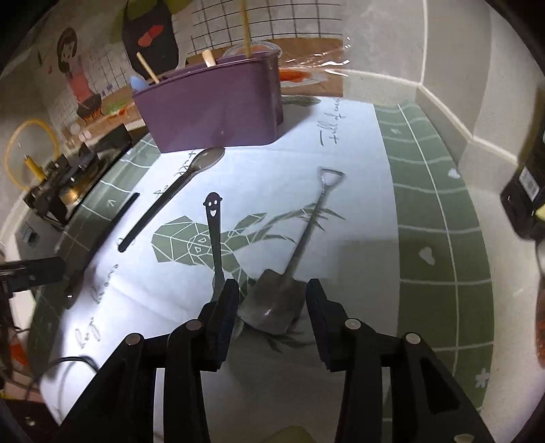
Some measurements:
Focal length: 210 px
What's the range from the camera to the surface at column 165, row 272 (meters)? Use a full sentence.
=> The range from the camera to the surface at column 165, row 272 is 0.150 meters.
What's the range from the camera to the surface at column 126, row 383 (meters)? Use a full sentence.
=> The range from the camera to the surface at column 126, row 383 is 0.042 meters.
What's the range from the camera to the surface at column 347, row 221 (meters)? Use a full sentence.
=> The range from the camera to the surface at column 347, row 221 is 0.155 meters.
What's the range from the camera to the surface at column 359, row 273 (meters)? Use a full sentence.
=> The range from the camera to the surface at column 359, row 273 is 0.130 meters.
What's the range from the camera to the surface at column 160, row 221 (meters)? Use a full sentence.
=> The range from the camera to the surface at column 160, row 221 is 0.184 meters.
